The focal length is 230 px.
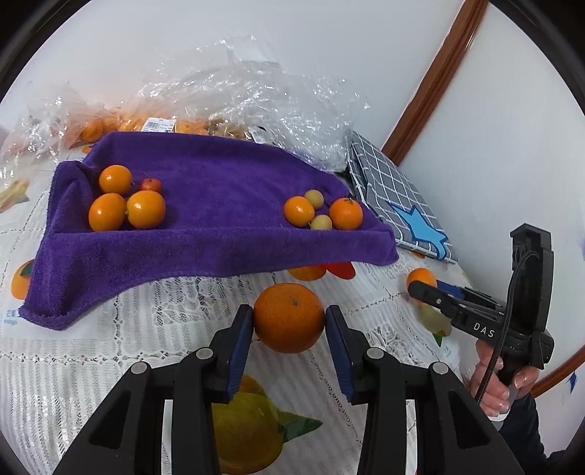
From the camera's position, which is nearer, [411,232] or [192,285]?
[192,285]

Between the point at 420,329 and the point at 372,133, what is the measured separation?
590 millimetres

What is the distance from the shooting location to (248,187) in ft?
0.85

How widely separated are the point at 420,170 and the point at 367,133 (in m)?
0.20

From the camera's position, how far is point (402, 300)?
0.750ft

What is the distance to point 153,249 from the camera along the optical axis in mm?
121

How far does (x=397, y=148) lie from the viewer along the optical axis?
600mm

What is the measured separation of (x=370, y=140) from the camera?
1.965 feet

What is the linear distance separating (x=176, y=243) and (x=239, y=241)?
43 millimetres

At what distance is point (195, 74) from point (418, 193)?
56.5 centimetres

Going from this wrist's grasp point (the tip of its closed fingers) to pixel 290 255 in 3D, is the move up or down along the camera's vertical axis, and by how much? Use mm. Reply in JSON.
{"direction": "up", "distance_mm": 33}

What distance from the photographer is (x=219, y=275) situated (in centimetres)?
16.1

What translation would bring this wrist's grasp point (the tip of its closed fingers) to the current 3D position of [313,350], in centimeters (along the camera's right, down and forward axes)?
(1.8, 3.4, 1.8)

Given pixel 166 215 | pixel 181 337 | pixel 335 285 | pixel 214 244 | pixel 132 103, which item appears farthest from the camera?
pixel 132 103

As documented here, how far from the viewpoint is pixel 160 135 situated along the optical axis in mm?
230

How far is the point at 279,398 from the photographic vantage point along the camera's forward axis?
11.4 centimetres

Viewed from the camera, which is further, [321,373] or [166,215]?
[166,215]

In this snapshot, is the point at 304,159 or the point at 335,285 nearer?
the point at 335,285

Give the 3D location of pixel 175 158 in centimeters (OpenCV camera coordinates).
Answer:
(-14.8, -12.4, 24.9)

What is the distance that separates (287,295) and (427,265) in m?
0.30

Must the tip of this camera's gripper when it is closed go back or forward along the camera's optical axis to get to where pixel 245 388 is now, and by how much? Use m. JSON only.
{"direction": "back", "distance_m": 0.020}

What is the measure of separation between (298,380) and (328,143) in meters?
0.37

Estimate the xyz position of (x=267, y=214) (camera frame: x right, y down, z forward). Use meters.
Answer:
(-0.023, -0.041, 0.236)

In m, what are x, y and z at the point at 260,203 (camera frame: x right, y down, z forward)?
(-0.032, -0.055, 0.246)

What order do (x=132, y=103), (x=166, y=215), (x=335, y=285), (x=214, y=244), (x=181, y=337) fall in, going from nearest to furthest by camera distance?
1. (x=181, y=337)
2. (x=214, y=244)
3. (x=166, y=215)
4. (x=335, y=285)
5. (x=132, y=103)

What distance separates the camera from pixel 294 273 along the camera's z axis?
0.20 metres

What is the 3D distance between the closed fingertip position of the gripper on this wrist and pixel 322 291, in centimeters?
7.1
